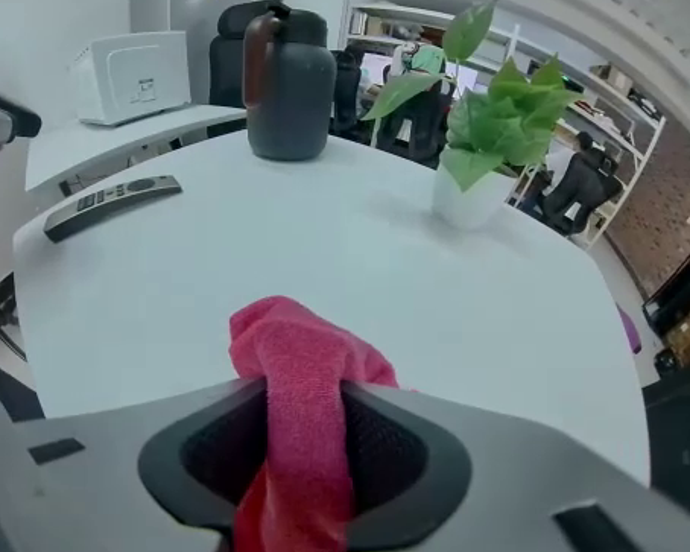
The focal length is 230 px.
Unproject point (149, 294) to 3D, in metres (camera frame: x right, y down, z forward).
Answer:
(-0.143, 0.015, 0.133)

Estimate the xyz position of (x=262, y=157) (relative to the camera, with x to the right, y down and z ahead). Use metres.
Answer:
(-0.129, -0.192, 0.326)

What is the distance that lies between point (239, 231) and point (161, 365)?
0.442 feet

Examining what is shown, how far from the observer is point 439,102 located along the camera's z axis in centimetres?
129.6

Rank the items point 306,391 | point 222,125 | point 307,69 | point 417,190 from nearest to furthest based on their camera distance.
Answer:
point 306,391 < point 307,69 < point 417,190 < point 222,125

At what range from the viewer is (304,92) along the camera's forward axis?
253mm

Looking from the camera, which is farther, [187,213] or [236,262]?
[187,213]

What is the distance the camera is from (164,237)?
0.173m

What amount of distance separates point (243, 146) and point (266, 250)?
0.296 meters

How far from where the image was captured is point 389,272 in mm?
202

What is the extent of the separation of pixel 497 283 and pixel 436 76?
201 mm

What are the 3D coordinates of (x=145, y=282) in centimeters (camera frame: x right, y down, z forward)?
(-15.4, 0.6, 13.8)

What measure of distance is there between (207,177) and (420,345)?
0.320 meters

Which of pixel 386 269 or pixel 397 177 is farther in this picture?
pixel 397 177

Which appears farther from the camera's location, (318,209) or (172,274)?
(318,209)

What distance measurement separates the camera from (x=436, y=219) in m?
0.288

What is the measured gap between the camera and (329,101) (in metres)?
0.290

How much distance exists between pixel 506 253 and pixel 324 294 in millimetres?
251

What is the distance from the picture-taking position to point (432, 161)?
1704mm

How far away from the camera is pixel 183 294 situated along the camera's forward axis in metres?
0.141

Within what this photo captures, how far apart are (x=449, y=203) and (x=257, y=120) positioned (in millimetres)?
283

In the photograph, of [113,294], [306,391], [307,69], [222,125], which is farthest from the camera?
[222,125]

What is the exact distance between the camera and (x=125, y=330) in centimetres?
11.0
